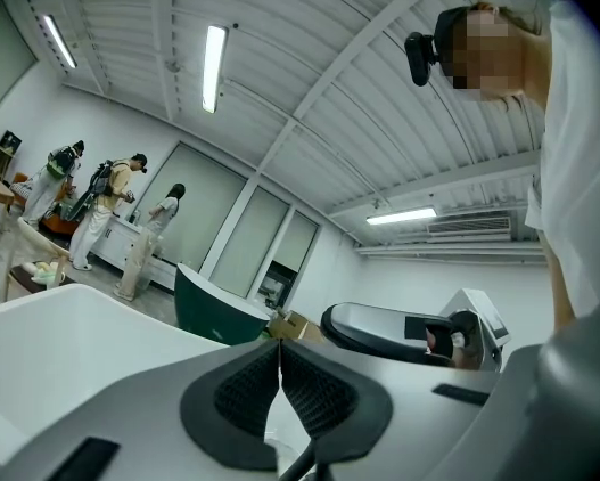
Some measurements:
Along the camera's viewing axis, the spot at x=333, y=236 is 4.08 m out.
The depth of the spot at x=402, y=204 is 2.70 m.
The spot at x=402, y=204 and the spot at x=298, y=179 sit about 1.91 m from each other.
The actual distance between the spot at x=333, y=236 and the spot at x=368, y=112 is close to 2.77 m.
Between the spot at x=199, y=234 and the spot at x=368, y=112, the one that lies farther from the camera is the spot at x=199, y=234.
